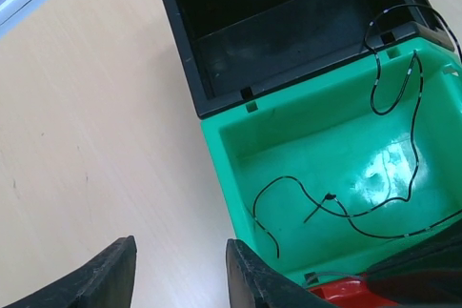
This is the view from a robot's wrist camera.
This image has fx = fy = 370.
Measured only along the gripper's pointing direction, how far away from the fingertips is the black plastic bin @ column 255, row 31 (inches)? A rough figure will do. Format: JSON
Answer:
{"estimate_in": 9}
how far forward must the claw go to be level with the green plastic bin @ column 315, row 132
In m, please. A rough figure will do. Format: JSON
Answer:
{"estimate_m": 0.15}
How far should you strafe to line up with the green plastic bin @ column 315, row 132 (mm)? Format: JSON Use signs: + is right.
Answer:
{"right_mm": 104}
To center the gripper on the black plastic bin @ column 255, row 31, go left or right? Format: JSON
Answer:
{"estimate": "right"}
